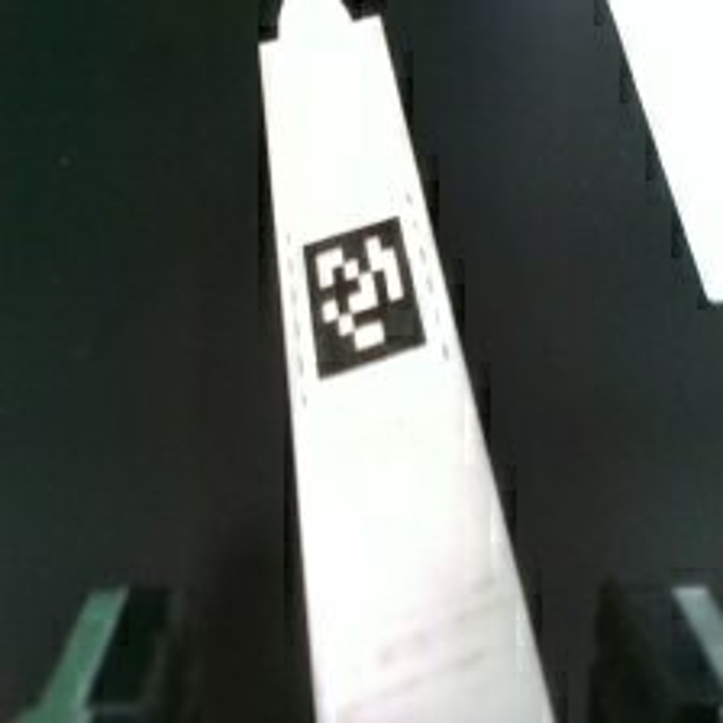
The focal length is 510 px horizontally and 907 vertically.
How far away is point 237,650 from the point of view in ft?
0.339

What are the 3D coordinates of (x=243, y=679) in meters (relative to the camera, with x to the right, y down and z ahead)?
(-0.024, 0.036, 0.101)

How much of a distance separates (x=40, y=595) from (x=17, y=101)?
117 millimetres

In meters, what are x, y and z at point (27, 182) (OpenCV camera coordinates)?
(-0.107, -0.031, 0.161)

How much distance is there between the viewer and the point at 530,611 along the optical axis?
10.4cm

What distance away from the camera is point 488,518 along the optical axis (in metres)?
0.078

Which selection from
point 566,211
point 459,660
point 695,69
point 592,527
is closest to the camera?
point 459,660

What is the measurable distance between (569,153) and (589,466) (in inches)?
2.53

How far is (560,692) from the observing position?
98 millimetres

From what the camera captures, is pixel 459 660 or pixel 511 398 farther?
pixel 511 398

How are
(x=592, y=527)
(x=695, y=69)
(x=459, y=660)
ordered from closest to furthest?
(x=459, y=660), (x=592, y=527), (x=695, y=69)

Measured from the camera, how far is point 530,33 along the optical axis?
0.180m

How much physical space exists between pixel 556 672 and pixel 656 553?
0.028 metres

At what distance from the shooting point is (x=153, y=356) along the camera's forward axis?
133mm

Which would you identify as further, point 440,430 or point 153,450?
point 153,450

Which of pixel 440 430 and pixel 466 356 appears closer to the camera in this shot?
pixel 440 430

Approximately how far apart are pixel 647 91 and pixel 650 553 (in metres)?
0.097

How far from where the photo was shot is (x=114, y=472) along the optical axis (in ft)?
0.394

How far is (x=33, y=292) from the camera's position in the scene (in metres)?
0.143

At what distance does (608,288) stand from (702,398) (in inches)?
1.03

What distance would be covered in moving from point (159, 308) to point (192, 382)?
0.019m

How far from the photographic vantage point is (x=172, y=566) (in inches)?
4.36

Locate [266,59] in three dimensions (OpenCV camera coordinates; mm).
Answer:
(-25, -41, 127)
